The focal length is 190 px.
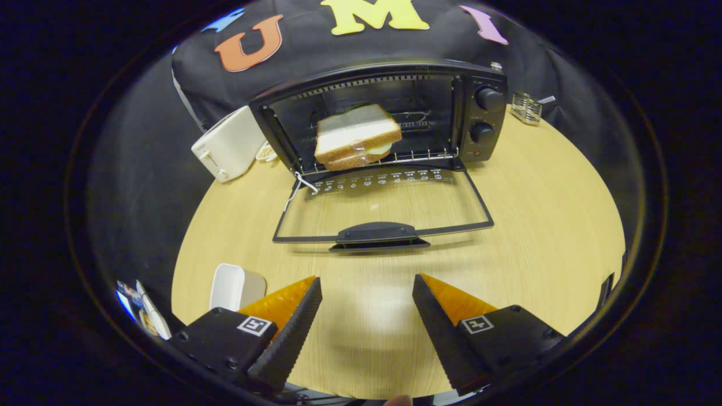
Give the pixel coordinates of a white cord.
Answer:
(309, 185)

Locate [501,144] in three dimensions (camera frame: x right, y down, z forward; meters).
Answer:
(0.319, -0.157, 0.313)

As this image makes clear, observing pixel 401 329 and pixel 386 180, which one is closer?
pixel 401 329

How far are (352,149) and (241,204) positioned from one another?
0.986ft

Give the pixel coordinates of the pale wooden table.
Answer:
[547, 227]

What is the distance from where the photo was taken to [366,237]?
0.676 ft

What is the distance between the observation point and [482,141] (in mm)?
209

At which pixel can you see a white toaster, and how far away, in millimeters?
(227, 148), 351 millimeters

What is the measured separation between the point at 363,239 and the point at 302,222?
0.121 meters

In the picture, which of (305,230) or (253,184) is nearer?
(305,230)

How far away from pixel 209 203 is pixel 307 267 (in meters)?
0.419

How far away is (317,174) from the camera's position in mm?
311

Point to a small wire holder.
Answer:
[525, 107]

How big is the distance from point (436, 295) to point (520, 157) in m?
0.389

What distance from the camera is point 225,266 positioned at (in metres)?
0.198

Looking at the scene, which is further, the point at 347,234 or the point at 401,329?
the point at 347,234

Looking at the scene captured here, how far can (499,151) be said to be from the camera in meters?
0.298

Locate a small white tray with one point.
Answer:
(231, 285)

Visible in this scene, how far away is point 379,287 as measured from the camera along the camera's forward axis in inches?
7.61

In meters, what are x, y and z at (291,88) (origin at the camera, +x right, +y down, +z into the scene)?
(-0.086, -0.160, 0.172)

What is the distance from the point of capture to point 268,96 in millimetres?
178

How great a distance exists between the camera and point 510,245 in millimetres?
179

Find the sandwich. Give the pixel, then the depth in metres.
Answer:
(356,137), 0.221 metres
